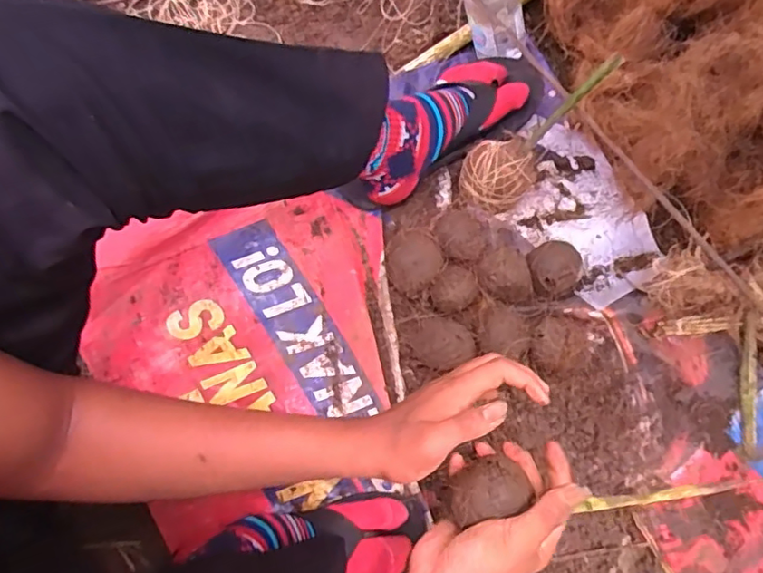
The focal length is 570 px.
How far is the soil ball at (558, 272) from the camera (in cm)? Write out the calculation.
Edges: (554, 240), (554, 298)
Actual span: about 7.0 cm
Span in pixels = 298 - 240 = 58 px
Distance from the camera = focal length * actual span / span in pixels = 570 * 7.0 / 58 = 68.8 cm
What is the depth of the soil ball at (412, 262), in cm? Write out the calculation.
Edges: (415, 228), (415, 296)
Actual span: about 8.2 cm
Span in pixels = 296 - 228 = 68 px
Distance from the camera = focal length * actual span / span in pixels = 570 * 8.2 / 68 = 68.7 cm
